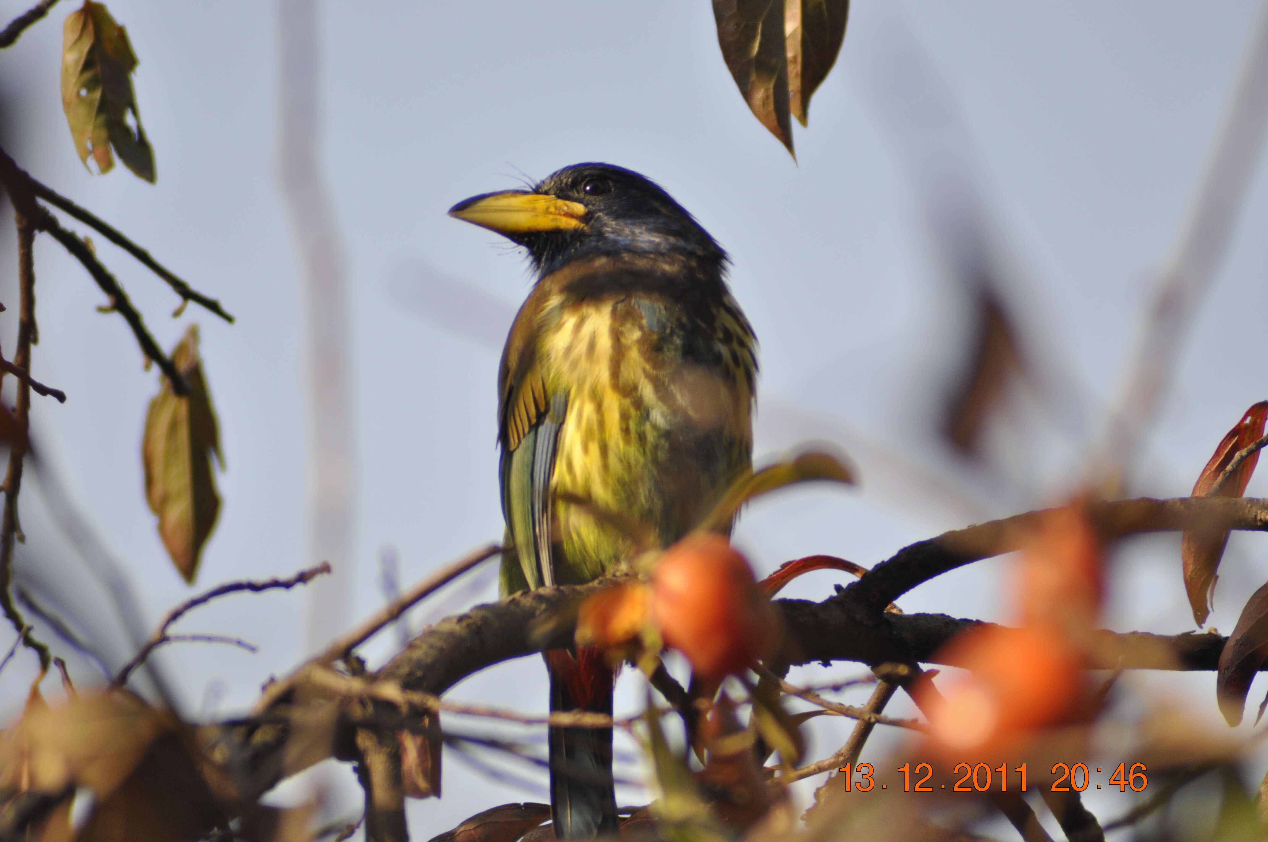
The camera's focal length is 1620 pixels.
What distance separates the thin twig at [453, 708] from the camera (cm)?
53.5 centimeters
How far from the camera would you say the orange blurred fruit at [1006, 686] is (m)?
0.398 meters
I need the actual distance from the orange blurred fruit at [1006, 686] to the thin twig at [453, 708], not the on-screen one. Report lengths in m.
0.207 meters
